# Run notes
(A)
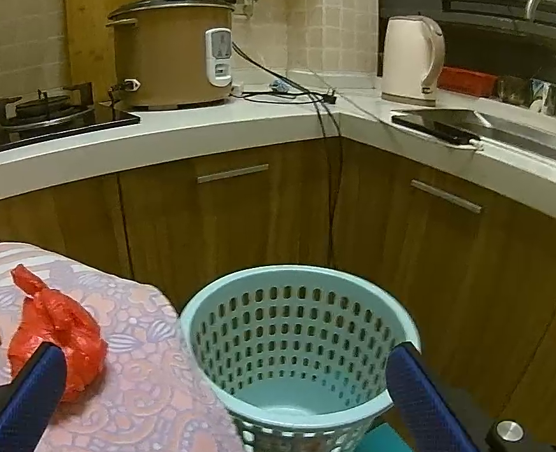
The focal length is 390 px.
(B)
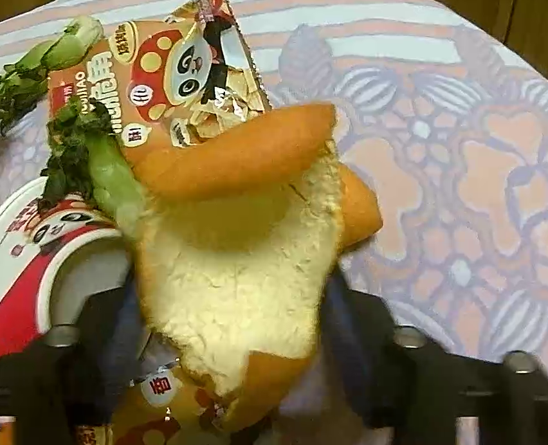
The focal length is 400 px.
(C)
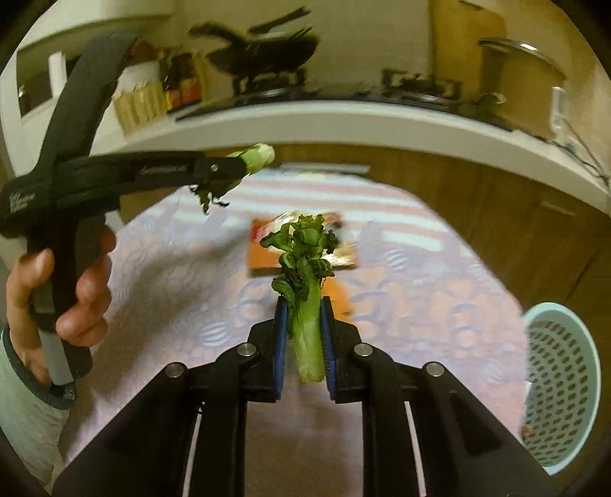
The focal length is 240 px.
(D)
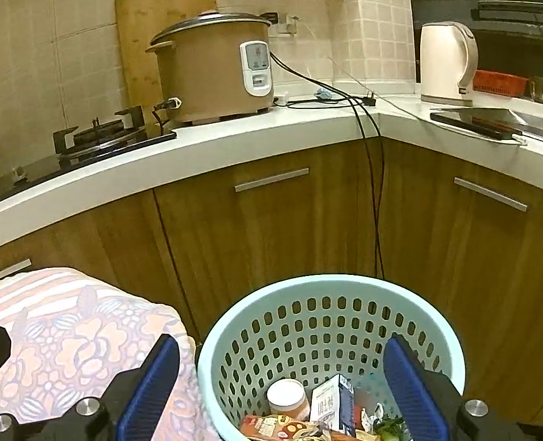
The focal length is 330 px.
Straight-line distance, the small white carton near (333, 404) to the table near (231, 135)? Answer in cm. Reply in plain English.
The distance separating the small white carton near (333, 404) and the table near (231, 135) is roughly 42.2cm.

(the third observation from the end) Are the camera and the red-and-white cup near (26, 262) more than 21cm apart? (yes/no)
No.

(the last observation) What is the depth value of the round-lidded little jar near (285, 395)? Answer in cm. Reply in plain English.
The round-lidded little jar near (285, 395) appears at a camera distance of 39.4cm.

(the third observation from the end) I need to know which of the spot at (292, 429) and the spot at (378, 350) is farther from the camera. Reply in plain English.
Between the spot at (292, 429) and the spot at (378, 350), the object deeper in the scene is the spot at (292, 429).

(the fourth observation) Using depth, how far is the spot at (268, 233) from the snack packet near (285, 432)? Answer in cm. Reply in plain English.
From the spot at (268, 233) to the snack packet near (285, 432) it is 36.4cm.

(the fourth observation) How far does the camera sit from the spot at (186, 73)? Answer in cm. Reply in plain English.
Judging by eye, the spot at (186, 73) is 61.6cm from the camera.

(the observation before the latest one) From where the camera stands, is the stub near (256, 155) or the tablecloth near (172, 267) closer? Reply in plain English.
From the camera's viewpoint, the closer of the stub near (256, 155) and the tablecloth near (172, 267) is the stub.

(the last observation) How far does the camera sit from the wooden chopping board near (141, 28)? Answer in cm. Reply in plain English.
The estimated depth of the wooden chopping board near (141, 28) from the camera is 81.3cm.

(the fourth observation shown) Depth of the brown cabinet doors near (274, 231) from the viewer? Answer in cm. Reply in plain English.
The brown cabinet doors near (274, 231) have a depth from the camera of 61.5cm.

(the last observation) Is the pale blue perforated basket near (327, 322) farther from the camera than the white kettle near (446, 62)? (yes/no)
No.

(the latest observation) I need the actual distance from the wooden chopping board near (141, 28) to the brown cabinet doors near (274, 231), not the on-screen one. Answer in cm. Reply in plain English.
The real-world distance between the wooden chopping board near (141, 28) and the brown cabinet doors near (274, 231) is approximately 75.1cm.

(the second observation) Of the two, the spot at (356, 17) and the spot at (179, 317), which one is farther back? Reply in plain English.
Of the pair the spot at (356, 17) and the spot at (179, 317), the one farther out is the spot at (356, 17).

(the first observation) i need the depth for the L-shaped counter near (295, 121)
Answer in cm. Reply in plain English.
The camera sees the L-shaped counter near (295, 121) at a depth of 70.0cm.

